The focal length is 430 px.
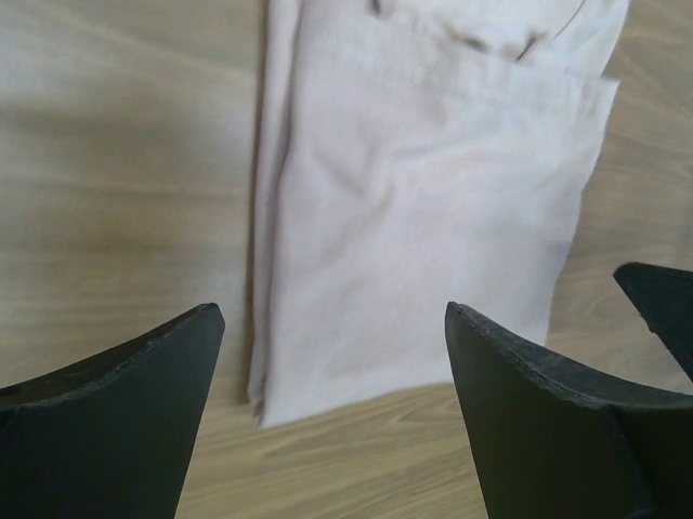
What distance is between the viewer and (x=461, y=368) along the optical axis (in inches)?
5.18

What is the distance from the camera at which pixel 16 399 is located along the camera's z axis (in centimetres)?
6.9

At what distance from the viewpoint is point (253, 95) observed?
186 millimetres

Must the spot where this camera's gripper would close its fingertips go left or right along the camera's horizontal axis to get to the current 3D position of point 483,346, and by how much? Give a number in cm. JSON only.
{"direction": "right", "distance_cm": 4.1}

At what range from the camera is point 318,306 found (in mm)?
233

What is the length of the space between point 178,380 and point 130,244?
0.088 metres

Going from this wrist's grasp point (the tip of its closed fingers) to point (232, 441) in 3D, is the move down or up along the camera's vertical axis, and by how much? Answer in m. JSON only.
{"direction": "down", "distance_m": 0.080}

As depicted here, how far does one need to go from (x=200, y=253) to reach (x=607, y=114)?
12.15 inches

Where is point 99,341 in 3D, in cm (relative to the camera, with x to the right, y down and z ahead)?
(-10.8, 3.3, 18.1)

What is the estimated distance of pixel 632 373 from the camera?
471 mm

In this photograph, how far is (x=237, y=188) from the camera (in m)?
0.194

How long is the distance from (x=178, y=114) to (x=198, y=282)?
0.243 feet

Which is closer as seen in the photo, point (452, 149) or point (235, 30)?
point (235, 30)

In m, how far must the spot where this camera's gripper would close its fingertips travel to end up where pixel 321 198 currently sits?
0.083

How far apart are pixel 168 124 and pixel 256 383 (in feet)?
0.442

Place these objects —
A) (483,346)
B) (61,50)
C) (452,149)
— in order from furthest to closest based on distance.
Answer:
(452,149) → (61,50) → (483,346)

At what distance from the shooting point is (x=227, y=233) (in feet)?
0.646

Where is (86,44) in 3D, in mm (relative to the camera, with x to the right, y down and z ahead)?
(-95, -80, 152)

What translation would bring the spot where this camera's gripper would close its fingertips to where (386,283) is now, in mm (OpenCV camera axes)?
(27, -5, 103)

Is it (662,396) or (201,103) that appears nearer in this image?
(662,396)

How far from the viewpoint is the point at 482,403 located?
4.43 inches

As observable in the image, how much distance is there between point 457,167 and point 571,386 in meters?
0.197

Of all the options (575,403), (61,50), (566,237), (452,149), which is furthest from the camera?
(566,237)

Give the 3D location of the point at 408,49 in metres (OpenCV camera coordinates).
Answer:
(0.030, -0.110, 0.214)

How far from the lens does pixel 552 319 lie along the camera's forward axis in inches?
14.09

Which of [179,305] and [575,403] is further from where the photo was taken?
[179,305]
